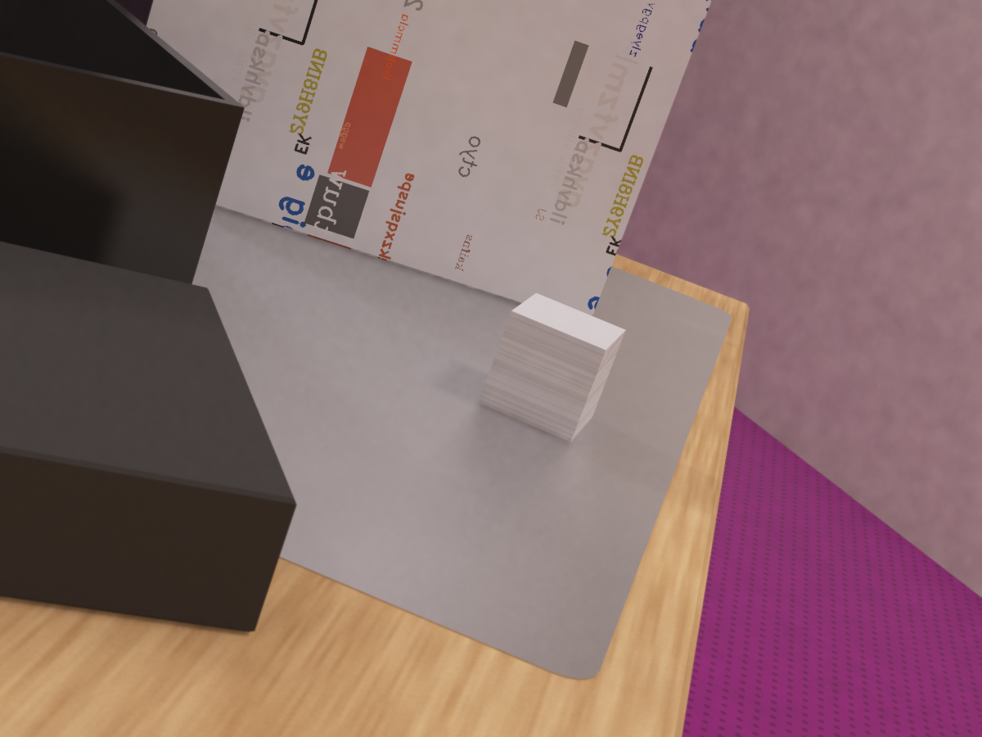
### Find the distance between the cube seen at x=551, y=366 and the camera. (in inches) Say it as you would aloud.
nineteen inches

### Checking: how far is the spot at x=49, y=568 from my camera right now in inches? Say it as you would aloud.
twelve inches

### distance the spot at x=898, y=719 and the cube seen at x=551, y=366
(in inches) Say it as you would aloud.
ninety inches

### How far apart, point to point, are the spot at x=479, y=72 and the spot at x=774, y=63 in inches? Say it as you would aloud.
one hundred thirty-seven inches

### Given the spot at x=139, y=314 and the spot at x=479, y=72, return the one closer to the camera.
the spot at x=139, y=314

### Estimate the camera's range to the spot at x=898, y=719. (in inches) Say it as you would aloud.
one hundred three inches

### Tell me how far into the scene the spot at x=774, y=63 sits, measured from the camera. (in inches) Say it as you would aloud.
one hundred fifty-five inches

### In this picture, how far from the camera is the spot at x=837, y=337 in inches? Say it as you would aloud.
one hundred forty-four inches

